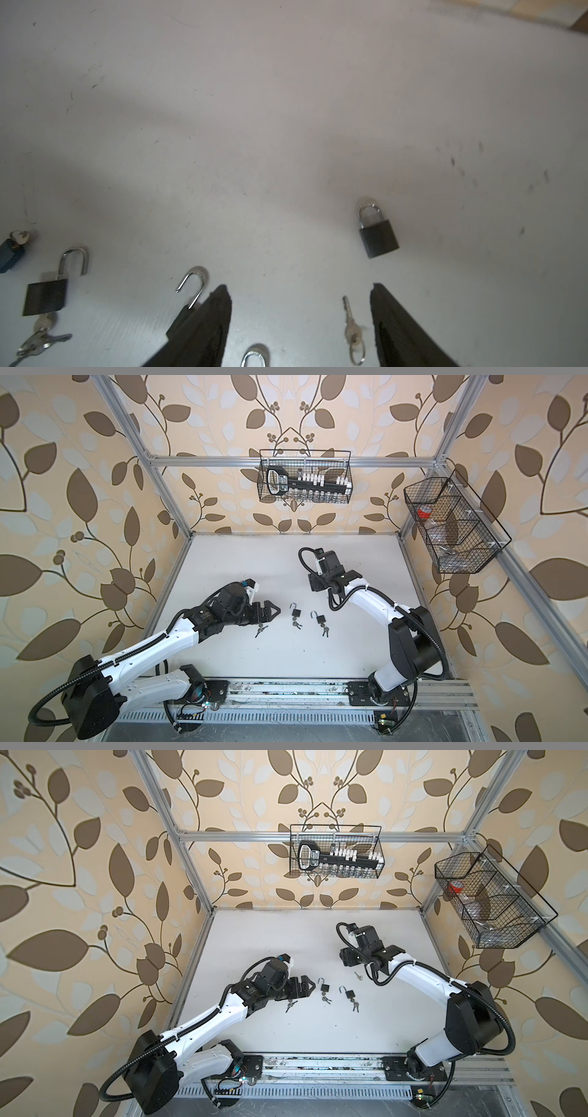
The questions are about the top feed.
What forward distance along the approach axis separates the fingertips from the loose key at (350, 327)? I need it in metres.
Close to 0.055 metres.
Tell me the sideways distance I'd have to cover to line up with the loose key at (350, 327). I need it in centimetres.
It comes to 4.9 centimetres to the right.
